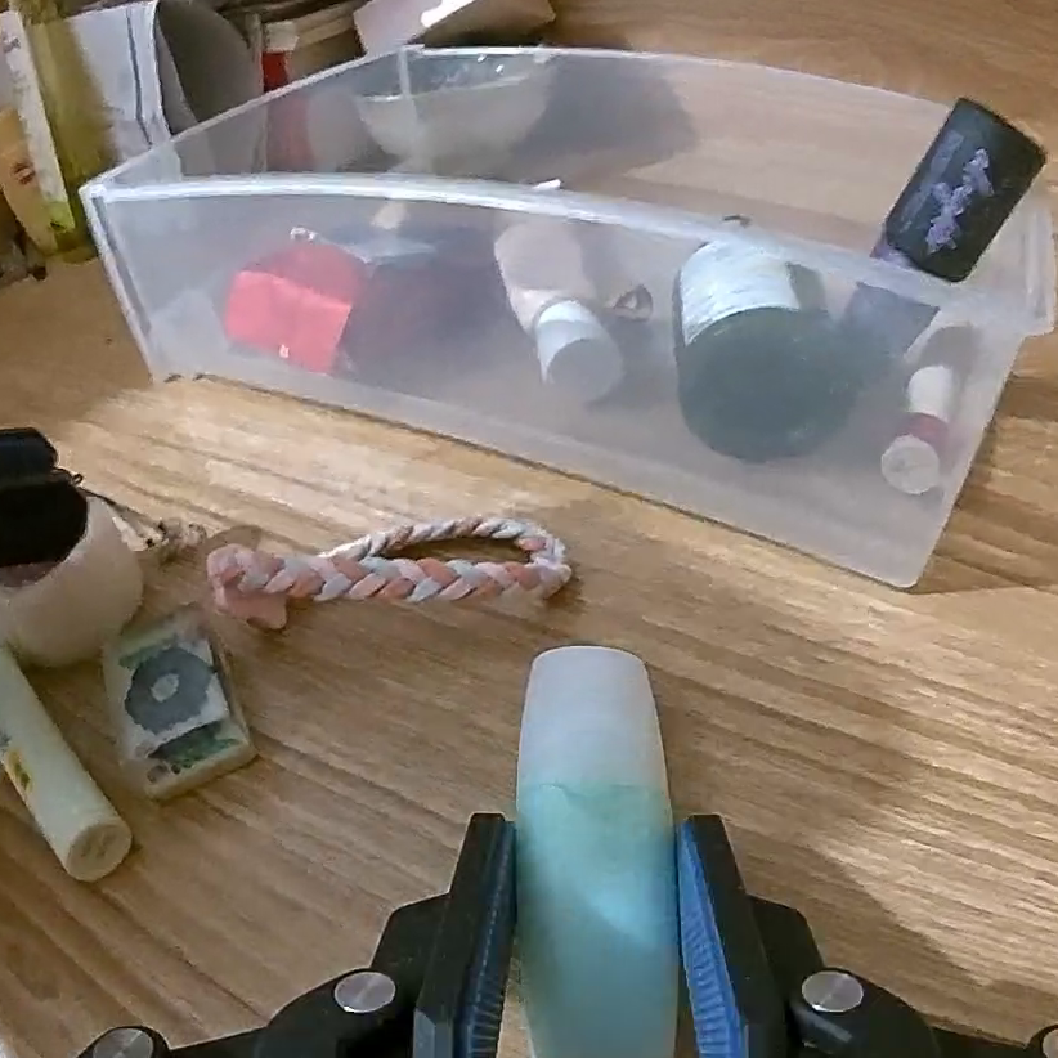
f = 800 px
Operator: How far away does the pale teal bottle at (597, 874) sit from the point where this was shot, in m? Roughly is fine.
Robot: 0.11
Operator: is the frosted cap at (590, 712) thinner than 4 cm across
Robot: Yes.
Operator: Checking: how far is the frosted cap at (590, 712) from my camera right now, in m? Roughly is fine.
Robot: 0.13
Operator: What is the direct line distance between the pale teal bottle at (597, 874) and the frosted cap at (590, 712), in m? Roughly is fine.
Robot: 0.03
